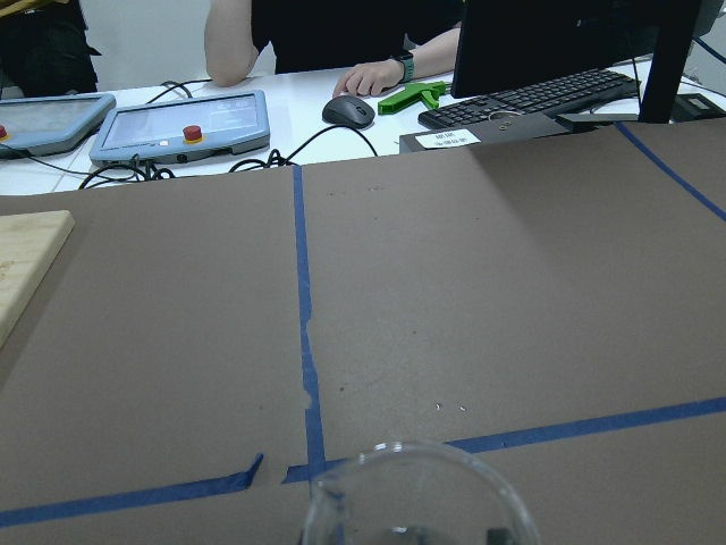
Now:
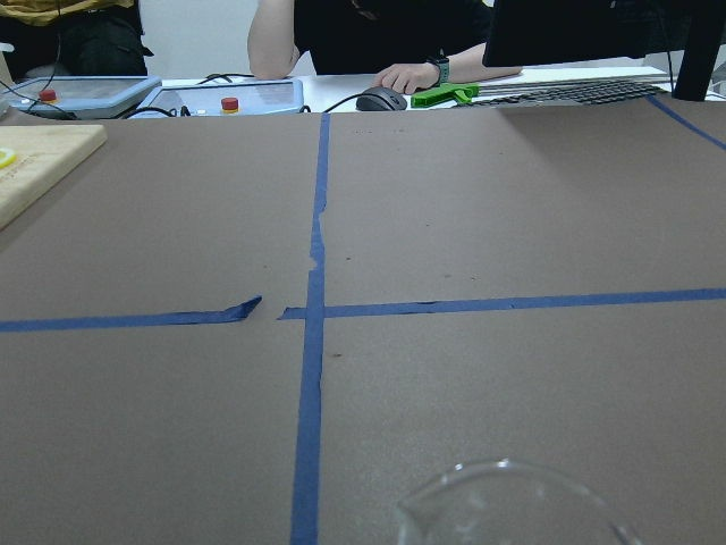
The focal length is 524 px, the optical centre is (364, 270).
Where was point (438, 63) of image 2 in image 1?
[402, 59]
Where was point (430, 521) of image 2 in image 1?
out of view
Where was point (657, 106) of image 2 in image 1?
[627, 136]
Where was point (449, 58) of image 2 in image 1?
[413, 53]
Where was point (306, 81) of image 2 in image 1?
[269, 86]
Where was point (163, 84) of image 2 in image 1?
[118, 103]
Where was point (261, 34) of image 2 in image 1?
[215, 38]
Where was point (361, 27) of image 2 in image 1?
[319, 21]
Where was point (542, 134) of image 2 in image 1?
[516, 185]
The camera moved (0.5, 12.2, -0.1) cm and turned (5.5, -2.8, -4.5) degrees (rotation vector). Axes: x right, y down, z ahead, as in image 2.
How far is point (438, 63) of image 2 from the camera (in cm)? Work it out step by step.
Same point in image 1: (402, 59)
Lens distortion: small
Corrected for the turn = (402, 59) rotated by (-5.5, 2.8, 4.5) degrees = (440, 119)
Parallax in y = 119 - 63 = 56 px
Pixels from centre = 119 - 270 = -151 px
Depth = (focal length * move down - pixels from centre * move ahead) / parallax = (524 * 12.2 - (-151) * (-0.1)) / 56 = (6392.8 - 15.1) / 56 = 6377.7 / 56 = 113.9 cm
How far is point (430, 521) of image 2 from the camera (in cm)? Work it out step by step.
Same point in image 1: out of view, so can't triangulate
Depth by eye ~ 19.3 cm
